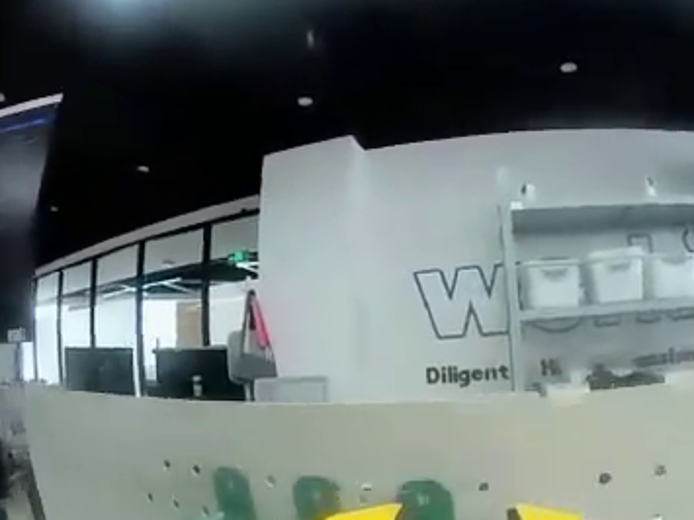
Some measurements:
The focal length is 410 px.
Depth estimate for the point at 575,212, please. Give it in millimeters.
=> 1956 millimeters
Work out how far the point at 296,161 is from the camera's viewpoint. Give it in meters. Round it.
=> 3.07 meters
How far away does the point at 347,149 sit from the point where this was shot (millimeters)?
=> 2938 millimeters
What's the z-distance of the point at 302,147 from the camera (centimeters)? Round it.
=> 308 centimeters
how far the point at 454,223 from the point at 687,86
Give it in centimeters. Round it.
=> 194 centimeters
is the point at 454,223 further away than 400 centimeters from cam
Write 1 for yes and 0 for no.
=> 0
